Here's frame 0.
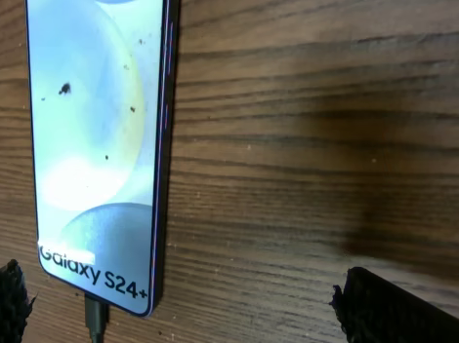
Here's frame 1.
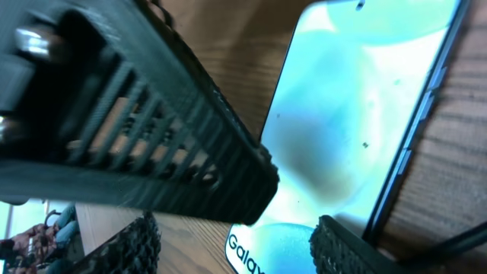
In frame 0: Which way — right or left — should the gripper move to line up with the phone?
Left.
